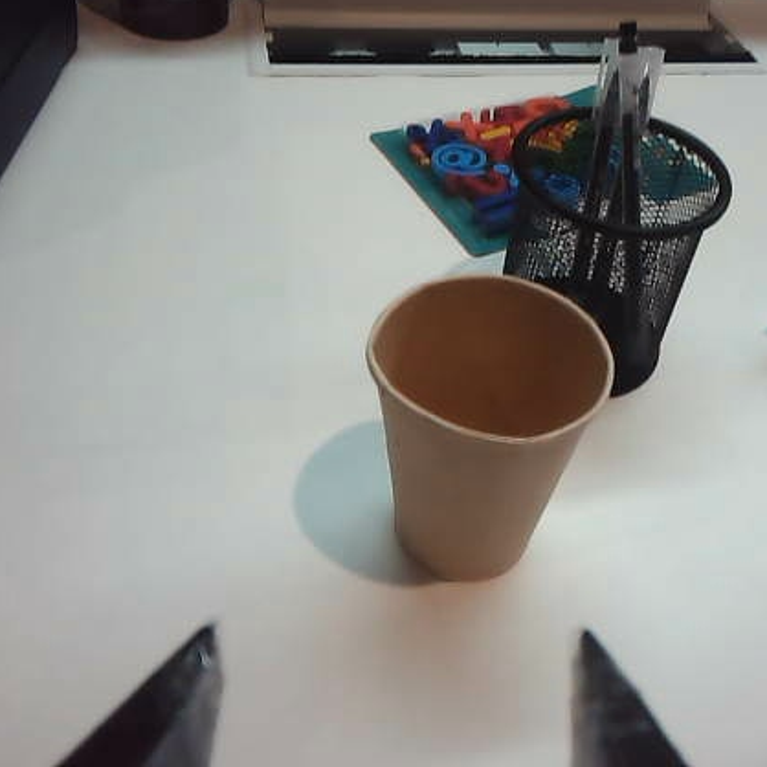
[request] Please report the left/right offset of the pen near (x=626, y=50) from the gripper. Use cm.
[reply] From here, 6.7 cm to the right.
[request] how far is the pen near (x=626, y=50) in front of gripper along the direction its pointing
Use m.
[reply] 0.283 m.
